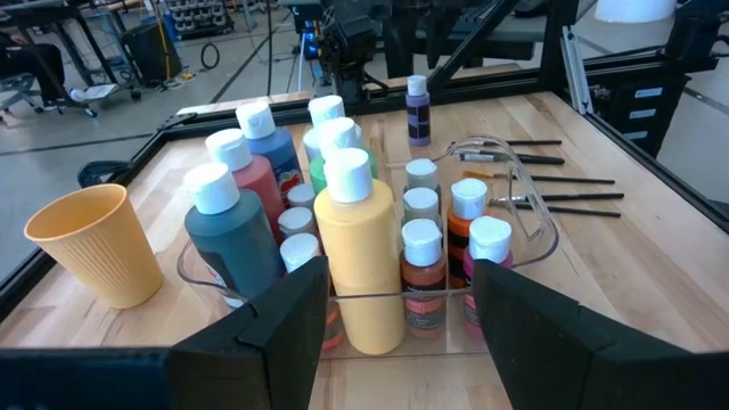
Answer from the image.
(1) is the point at [314, 311] further away than 20 cm from cam
True or false?
Solution: False.
(2) Estimate the camera's range to the point at [705, 145]. (Unit: centimetres)
Solution: 186 cm.
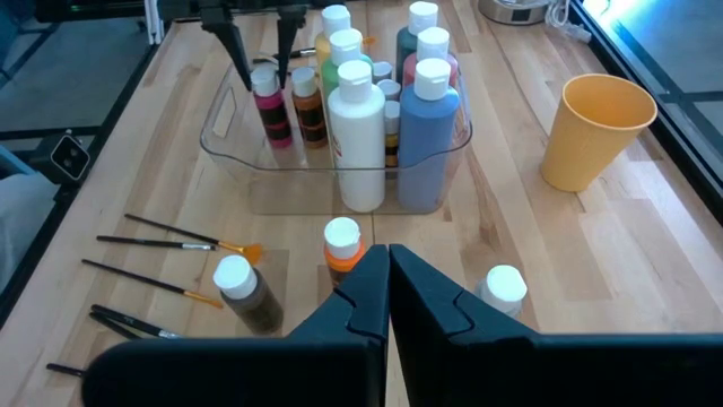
(3) is the point at [71, 152] further away than 100 cm from cam
True or false?
Solution: False.
(4) Estimate the camera's range to the point at [330, 278]. (Unit: centimetres)
Solution: 36 cm.
